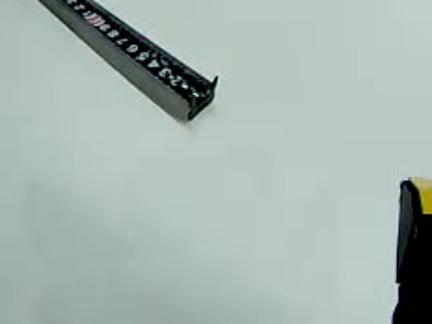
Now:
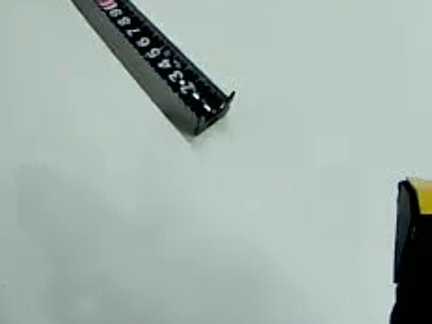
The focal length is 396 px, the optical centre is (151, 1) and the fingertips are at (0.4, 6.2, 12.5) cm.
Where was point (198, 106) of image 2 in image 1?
[187, 94]
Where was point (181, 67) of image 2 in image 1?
[168, 65]
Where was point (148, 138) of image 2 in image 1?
[147, 128]
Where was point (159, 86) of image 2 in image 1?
[151, 83]
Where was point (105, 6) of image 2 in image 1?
[94, 23]
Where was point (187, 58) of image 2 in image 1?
[172, 57]
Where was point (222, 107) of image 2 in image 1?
[209, 92]
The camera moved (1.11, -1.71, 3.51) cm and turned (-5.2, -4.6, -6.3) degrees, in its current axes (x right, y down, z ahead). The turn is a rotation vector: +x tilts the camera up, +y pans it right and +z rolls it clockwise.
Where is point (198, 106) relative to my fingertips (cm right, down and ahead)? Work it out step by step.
In image 1: (187, 94)
Lens distortion: small
With the camera's turn undone = (187, 94) rotated by (5.2, 4.6, 6.3) degrees = (210, 63)
Shift in y = 63 − 106 = -43 px
Pixels from centre = 63 − 1 = 62 px
Depth = (focal length × move down − pixels from centre × move ahead) ÷ shift = (396 × (-1.71) − 62 × 3.51) ÷ (-43) = (-677.16 − 217.62) ÷ (-43) = -894.78 ÷ (-43) = 20.8 cm
Right of the camera ≈ 2.5 cm
Down from the camera ≈ 5.7 cm
Offset = (right, down, depth) − fingertips = (2.5, 5.7, 20.8) − (0.4, 6.2, 12.5) = (2.1, -0.5, 8.3) cm
Between the fingers? no
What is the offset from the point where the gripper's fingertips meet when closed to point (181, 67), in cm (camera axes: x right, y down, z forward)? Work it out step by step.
In image 1: (168, 65)
Lens distortion: small
With the camera's turn undone = (168, 65) rotated by (5.2, 4.6, 6.3) degrees = (194, 32)
Shift in y = 32 − 67 = -35 px
Pixels from centre = 32 − 1 = 31 px
Depth = (focal length × move down − pixels from centre × move ahead) ÷ shift = (396 × (-1.71) − 31 × 3.51) ÷ (-35) = (-677.16 − 108.81) ÷ (-35) = -785.97 ÷ (-35) = 22.5 cm
Right of the camera = (x − centre x) × depth ÷ focal length = (181 − 151) × 22.5 ÷ 396 = 1.7 cm
Down from the camera = (y − centre y) × depth ÷ focal length = (67 − 1) × 22.5 ÷ 396 = 3.8 cm
Offset = (right, down, depth) − fingertips = (1.7, 3.8, 22.5) − (0.4, 6.2, 12.5) = (1.3, -2.4, 10.0) cm
Between the fingers? no
